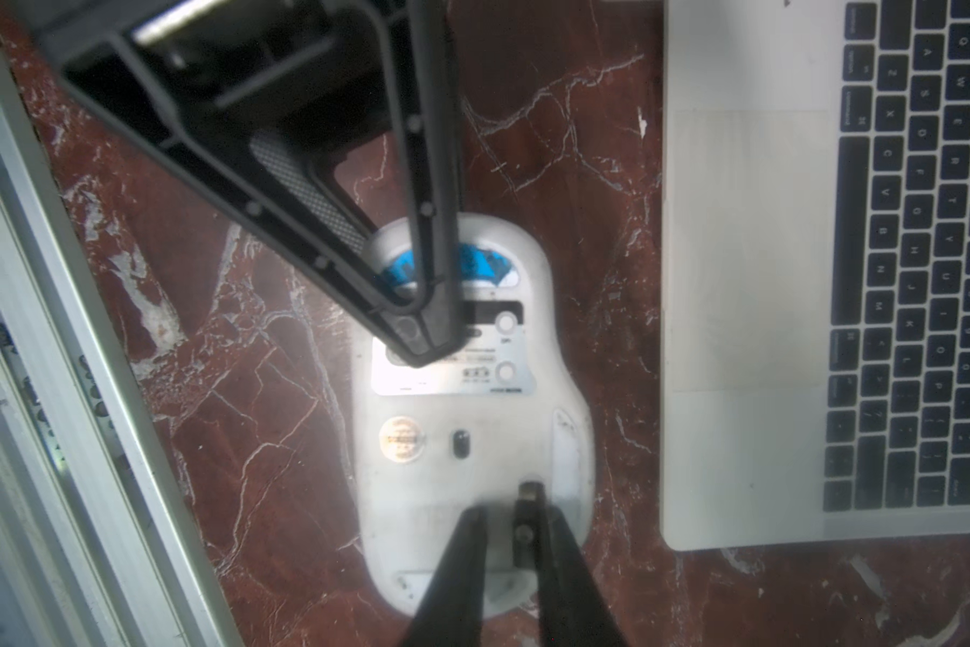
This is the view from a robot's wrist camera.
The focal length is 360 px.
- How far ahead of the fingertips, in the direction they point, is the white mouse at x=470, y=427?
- 0.9 centimetres
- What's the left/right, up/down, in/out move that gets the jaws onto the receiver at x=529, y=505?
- 0.5 centimetres right / 0.7 centimetres up / 0.0 centimetres forward
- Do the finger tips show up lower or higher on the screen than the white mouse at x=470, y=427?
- lower
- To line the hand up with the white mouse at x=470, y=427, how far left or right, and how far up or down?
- 1.1 centimetres left / 2.3 centimetres up
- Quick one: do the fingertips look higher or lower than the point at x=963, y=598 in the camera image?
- higher
